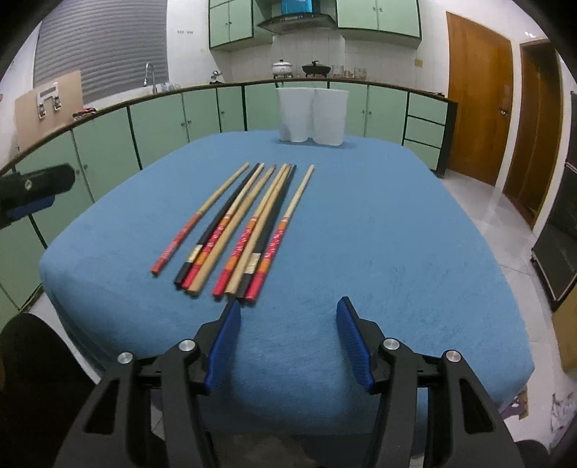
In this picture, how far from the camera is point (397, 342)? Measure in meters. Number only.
0.07
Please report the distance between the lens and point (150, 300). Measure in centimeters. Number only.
13
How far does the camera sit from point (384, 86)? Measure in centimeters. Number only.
143
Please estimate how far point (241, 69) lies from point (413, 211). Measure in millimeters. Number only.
3182
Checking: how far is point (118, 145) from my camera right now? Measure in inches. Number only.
40
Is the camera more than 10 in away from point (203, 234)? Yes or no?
No.
